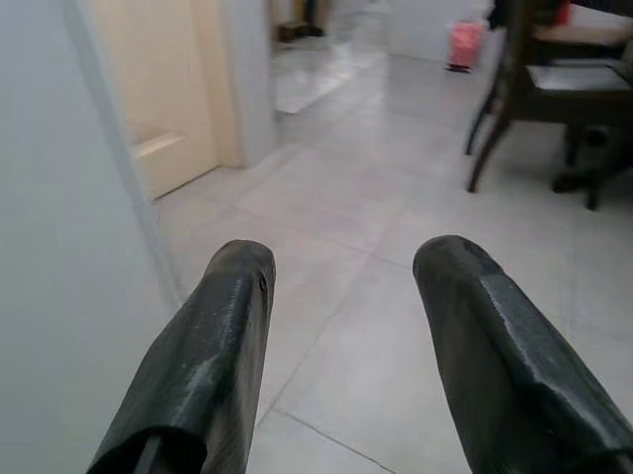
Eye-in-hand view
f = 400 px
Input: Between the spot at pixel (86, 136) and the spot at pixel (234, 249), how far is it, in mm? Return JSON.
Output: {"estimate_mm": 446}
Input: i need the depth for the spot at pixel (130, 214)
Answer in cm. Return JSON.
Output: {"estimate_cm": 53.0}
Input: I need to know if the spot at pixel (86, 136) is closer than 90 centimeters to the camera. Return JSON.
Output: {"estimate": true}
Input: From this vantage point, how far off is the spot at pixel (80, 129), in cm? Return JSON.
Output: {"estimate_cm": 44.0}
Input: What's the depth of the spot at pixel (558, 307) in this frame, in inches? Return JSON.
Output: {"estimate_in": 39.3}
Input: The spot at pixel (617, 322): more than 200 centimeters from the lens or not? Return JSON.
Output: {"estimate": false}
